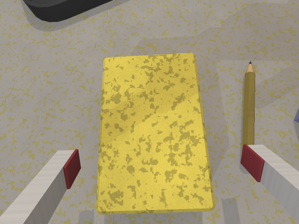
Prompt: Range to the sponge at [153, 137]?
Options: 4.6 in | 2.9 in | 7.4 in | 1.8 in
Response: 4.6 in

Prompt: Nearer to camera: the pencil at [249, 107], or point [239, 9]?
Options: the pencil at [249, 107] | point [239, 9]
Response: the pencil at [249, 107]

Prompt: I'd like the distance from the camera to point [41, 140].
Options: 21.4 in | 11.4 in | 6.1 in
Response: 6.1 in

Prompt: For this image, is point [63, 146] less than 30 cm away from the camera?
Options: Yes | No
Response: Yes

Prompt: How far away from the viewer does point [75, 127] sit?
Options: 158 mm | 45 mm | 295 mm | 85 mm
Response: 158 mm

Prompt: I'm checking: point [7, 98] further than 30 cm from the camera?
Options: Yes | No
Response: No

